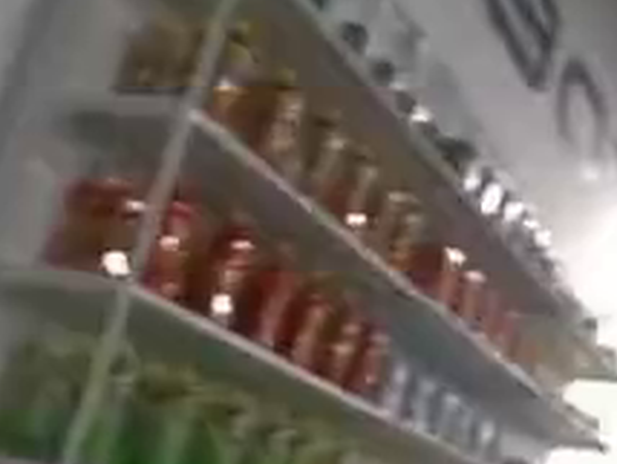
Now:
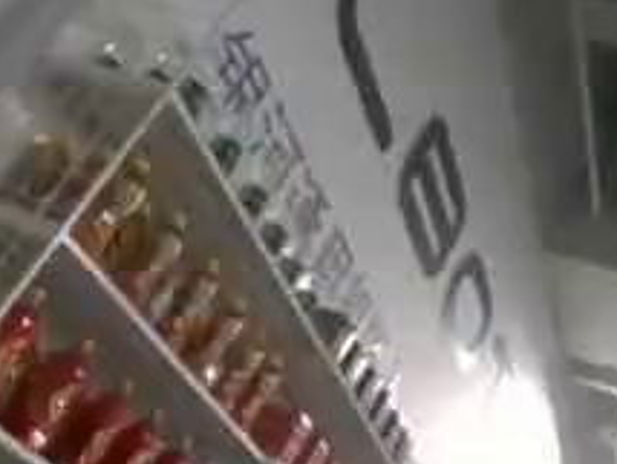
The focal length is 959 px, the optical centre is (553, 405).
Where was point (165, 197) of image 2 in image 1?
[271, 54]
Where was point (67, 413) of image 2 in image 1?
[240, 285]
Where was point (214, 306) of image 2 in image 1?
[344, 155]
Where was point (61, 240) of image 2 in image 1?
[192, 119]
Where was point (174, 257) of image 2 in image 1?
[295, 113]
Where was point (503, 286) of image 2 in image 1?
[611, 84]
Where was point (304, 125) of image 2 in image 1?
out of view
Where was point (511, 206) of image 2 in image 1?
out of view
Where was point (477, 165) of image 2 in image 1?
out of view
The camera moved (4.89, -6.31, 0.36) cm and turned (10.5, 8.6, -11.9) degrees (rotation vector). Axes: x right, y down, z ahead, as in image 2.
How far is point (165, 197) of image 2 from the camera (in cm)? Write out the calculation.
Match in image 1: (271, 54)
Lens distortion: small
Without the rotation = (271, 54) rotated by (-10.5, -8.6, 11.9) degrees = (190, 165)
Disparity in y = 165 - 197 = -32 px
Pixels from centre = 165 - 405 = -240 px
Depth = (focal length * move down - pixels from centre * move ahead) / disparity = (959 * (-6.31) - (-240) * 0.36) / (-32) = (-6051.29 - (-86.4)) / (-32) = -5964.89 / (-32) = 186.4 cm
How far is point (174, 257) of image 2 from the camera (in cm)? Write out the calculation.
Match in image 1: (295, 113)
Lens distortion: small
Without the rotation = (295, 113) rotated by (-10.5, -8.6, 11.9) degrees = (198, 225)
Disparity in y = 225 - 257 = -32 px
Pixels from centre = 225 - 405 = -180 px
Depth = (focal length * move down - pixels from centre * move ahead) / disparity = (959 * (-6.31) - (-180) * 0.36) / (-32) = (-6051.29 - (-64.8)) / (-32) = -5986.49 / (-32) = 187.1 cm
